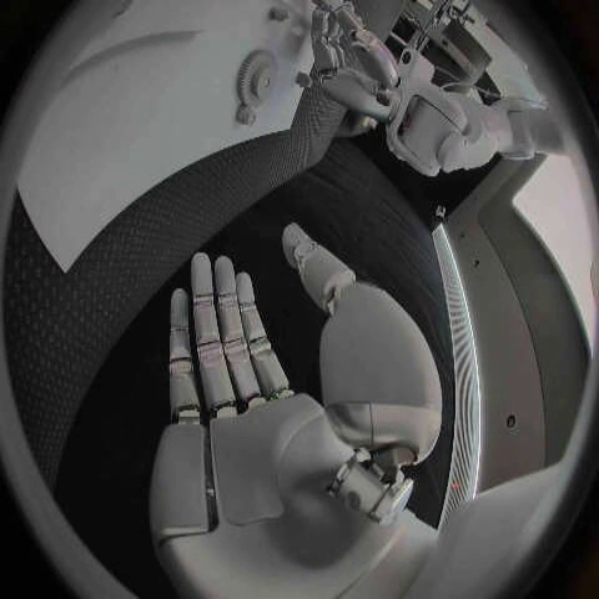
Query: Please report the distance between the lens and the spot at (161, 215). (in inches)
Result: 5.9 in
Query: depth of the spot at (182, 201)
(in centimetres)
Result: 17.0 cm
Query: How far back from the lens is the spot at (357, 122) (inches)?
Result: 37.7 in
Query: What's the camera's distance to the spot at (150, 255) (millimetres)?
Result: 160 mm
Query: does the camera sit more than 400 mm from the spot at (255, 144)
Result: no
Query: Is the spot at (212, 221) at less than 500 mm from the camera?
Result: yes
